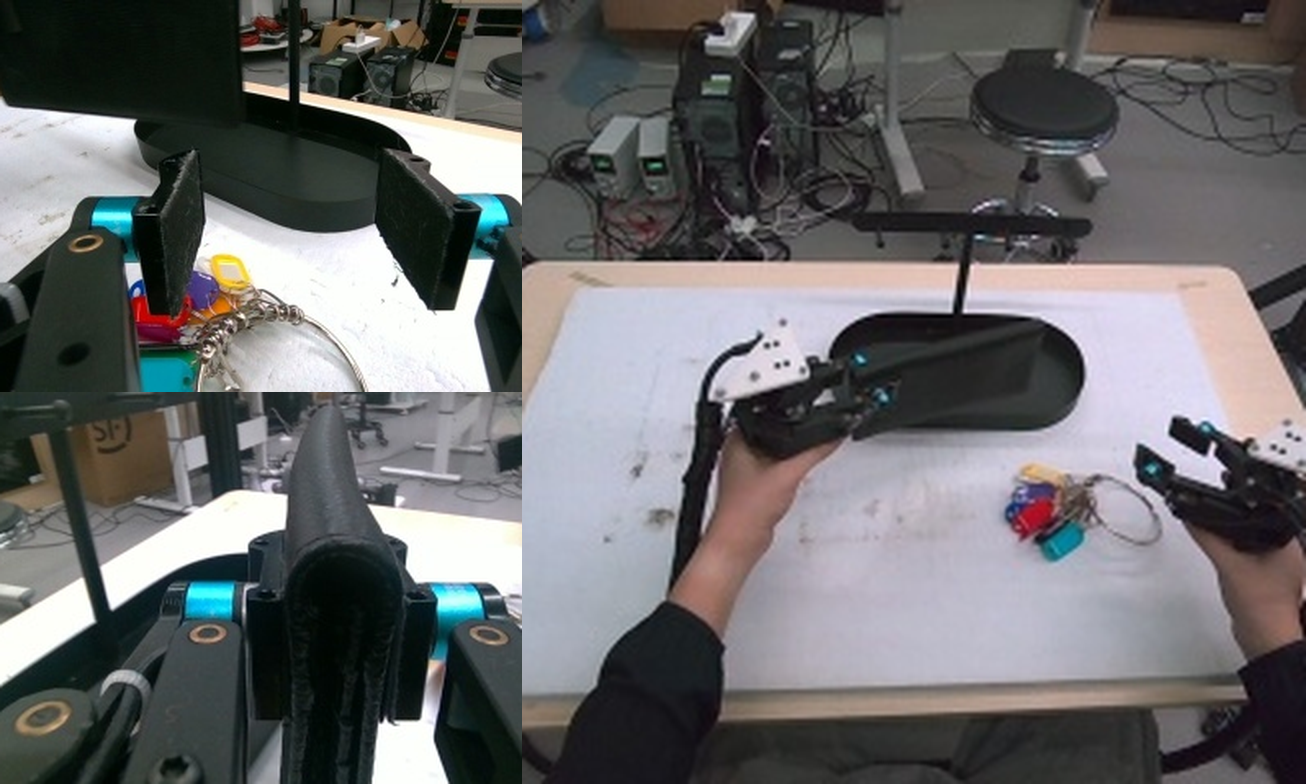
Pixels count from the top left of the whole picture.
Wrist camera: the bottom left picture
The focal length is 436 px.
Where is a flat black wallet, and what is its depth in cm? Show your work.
Pixel: (333, 552)
Edges: (285, 603), (405, 605)
Size in pixels = sqrt((405 - 285)^2 + (605 - 603)^2) = 120 px
Real size ≈ 2.0 cm
Depth = focal length * real size / size in pixels = 436 * 2.0 / 120 = 7.3 cm
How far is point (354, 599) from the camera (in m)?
0.071
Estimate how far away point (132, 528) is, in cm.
219.9
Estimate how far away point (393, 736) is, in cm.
25.2
